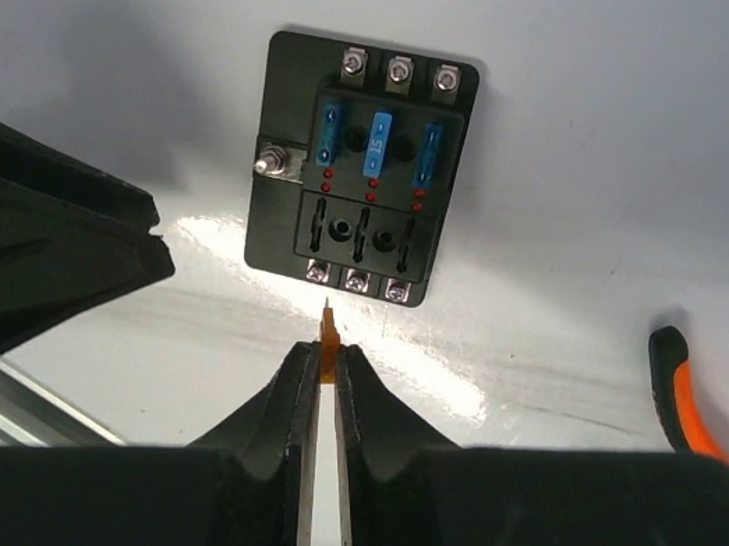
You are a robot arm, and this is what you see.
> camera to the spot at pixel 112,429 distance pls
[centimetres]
around 25.8 cm
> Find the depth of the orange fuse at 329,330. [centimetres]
around 14.7 cm
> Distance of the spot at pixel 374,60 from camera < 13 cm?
nope
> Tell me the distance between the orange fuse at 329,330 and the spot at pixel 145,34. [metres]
around 0.133 m
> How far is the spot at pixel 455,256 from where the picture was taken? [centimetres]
around 20.1 cm
